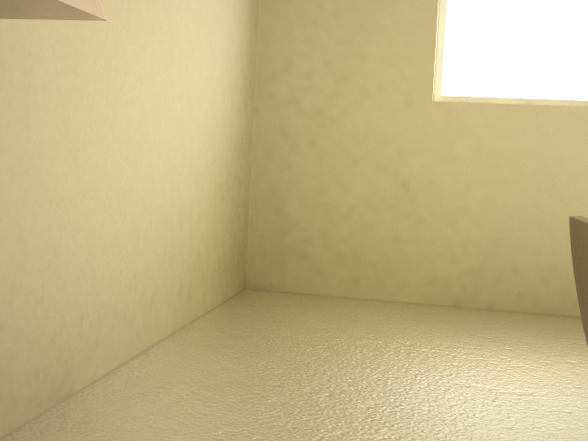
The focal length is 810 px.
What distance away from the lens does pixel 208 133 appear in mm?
5156

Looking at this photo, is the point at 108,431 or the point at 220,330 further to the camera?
the point at 220,330

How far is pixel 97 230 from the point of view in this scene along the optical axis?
362 centimetres

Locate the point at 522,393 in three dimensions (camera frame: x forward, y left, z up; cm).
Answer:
(391, -110, -83)

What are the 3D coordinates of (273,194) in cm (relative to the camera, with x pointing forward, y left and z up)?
(631, 16, 20)

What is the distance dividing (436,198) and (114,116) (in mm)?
3038

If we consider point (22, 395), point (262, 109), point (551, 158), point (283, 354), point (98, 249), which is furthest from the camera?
point (262, 109)

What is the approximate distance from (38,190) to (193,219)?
193cm

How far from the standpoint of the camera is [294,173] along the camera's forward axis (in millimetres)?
6262

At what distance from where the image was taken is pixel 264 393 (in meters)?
3.69

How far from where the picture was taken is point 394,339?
194 inches

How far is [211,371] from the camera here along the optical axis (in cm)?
401

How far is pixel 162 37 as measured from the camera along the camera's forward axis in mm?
4250

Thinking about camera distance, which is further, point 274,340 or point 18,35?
point 274,340

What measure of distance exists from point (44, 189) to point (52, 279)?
0.38m

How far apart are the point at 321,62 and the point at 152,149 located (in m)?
2.32

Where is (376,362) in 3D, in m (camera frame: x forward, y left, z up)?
(4.35, -0.44, -0.76)

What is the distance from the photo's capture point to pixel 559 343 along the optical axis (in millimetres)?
5029

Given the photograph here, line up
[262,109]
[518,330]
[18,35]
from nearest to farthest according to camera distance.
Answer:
[18,35] → [518,330] → [262,109]

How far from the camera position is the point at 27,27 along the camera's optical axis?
2.92 metres

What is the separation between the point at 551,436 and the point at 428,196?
2.97 metres

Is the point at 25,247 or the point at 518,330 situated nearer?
the point at 25,247

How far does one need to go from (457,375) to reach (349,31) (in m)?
2.99
